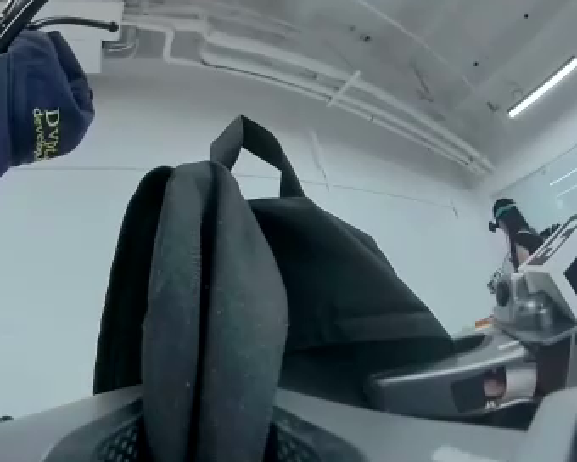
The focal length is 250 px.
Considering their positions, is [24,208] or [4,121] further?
[24,208]

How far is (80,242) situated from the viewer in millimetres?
959

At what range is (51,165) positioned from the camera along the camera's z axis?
1.005 meters

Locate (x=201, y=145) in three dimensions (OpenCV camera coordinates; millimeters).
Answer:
(-557, -594, 1632)

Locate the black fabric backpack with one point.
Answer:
(343,296)

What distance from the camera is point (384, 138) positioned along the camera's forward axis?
3.179m

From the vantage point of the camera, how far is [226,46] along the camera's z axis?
1397 mm

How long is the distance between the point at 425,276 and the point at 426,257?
8.67 inches

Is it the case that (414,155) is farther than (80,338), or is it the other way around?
(414,155)

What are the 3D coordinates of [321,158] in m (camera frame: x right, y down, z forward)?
(0.295, -0.613, 2.277)

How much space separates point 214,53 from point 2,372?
2.086 m

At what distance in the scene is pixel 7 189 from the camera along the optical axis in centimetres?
80.7

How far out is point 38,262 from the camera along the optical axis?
0.796 metres

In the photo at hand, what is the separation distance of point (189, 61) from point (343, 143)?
1.639m

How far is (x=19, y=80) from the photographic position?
12.3 centimetres

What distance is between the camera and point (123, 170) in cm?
124.3

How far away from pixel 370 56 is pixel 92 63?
280.1 cm
